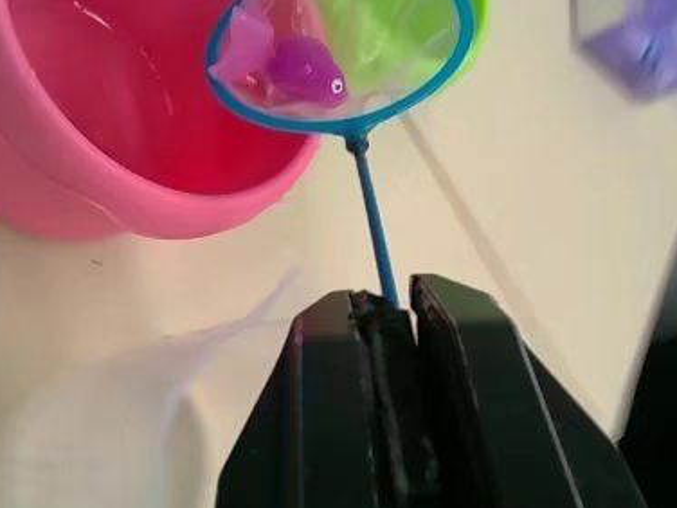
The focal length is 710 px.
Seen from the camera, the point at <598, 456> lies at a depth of 61 millimetres.
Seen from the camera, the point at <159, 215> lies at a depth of 191 millimetres.
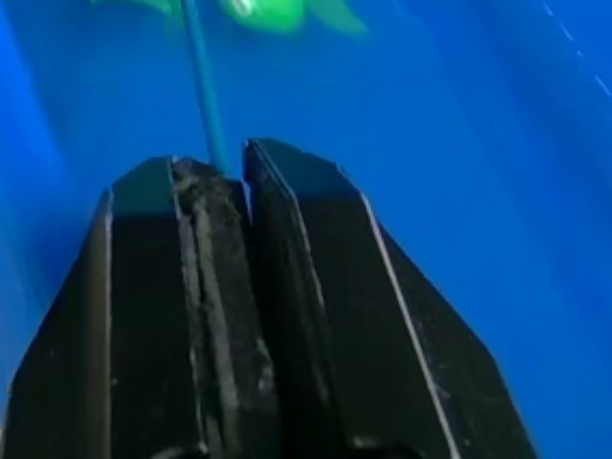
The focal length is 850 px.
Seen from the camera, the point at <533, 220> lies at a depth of 230 millimetres.
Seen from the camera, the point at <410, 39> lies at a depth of 233 millimetres.
